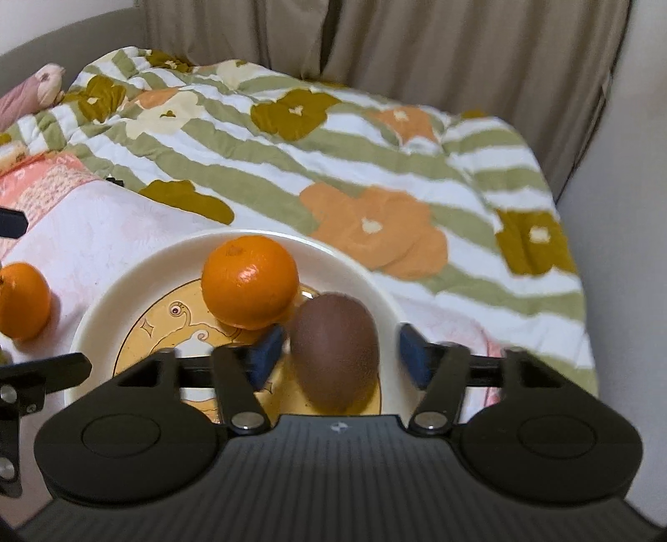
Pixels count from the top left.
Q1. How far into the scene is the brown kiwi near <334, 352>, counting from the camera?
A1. 13 centimeters

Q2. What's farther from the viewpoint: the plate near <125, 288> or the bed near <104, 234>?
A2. the bed

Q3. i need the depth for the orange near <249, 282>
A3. 16 centimeters

